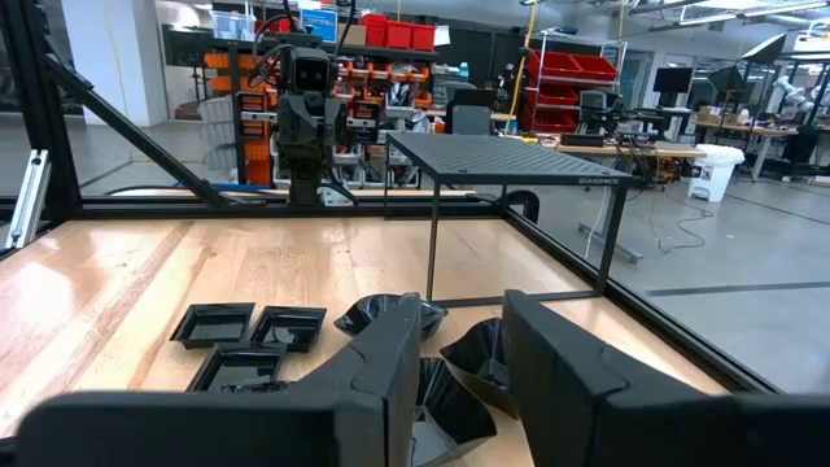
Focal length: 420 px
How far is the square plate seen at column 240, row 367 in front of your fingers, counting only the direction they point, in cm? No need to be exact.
19

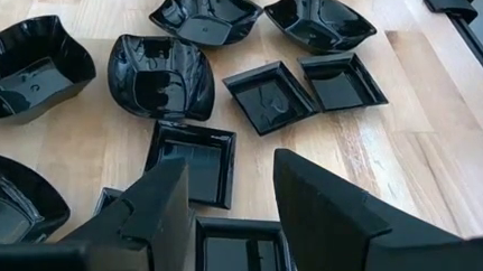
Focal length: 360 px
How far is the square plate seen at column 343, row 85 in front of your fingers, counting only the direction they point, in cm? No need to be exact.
22

